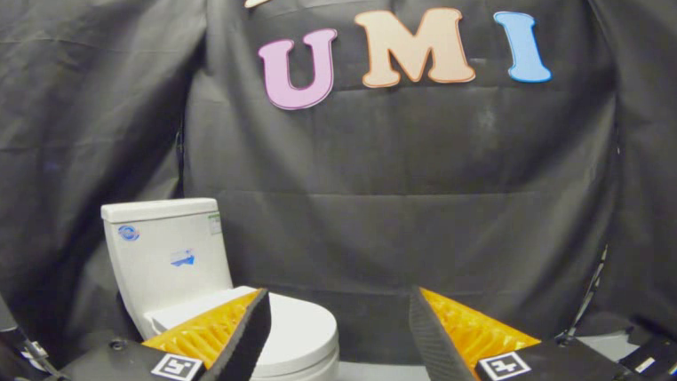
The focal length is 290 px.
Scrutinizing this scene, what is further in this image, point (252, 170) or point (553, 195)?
point (252, 170)

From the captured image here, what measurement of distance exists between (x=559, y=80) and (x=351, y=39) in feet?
2.227

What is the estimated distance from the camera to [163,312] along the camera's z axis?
0.552 m

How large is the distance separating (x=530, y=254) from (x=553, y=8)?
0.980 m

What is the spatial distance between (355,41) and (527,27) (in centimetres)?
57.4

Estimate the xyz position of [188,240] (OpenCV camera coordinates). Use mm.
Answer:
(-389, 150, 677)

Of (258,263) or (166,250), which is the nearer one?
(166,250)

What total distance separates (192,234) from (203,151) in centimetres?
42.7

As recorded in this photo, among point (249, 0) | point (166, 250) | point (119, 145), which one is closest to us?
point (166, 250)

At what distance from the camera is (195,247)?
69.4cm

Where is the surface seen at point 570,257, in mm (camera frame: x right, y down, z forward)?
(730, 255, 681)

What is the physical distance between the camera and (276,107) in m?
0.921

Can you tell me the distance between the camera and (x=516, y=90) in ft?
2.266

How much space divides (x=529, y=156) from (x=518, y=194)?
0.442ft

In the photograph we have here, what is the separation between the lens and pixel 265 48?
2.950 feet

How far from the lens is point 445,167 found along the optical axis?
78.8 centimetres

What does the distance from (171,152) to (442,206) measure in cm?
96.5

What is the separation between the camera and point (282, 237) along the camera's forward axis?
929 mm

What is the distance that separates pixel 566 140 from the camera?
0.676 m

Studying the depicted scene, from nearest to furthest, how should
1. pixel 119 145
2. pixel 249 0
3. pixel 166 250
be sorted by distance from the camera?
pixel 166 250, pixel 119 145, pixel 249 0

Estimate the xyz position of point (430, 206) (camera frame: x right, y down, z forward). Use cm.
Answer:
(26.6, 5.4, 81.3)

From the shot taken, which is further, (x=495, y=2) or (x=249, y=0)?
(x=249, y=0)

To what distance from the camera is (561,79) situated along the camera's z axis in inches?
25.28
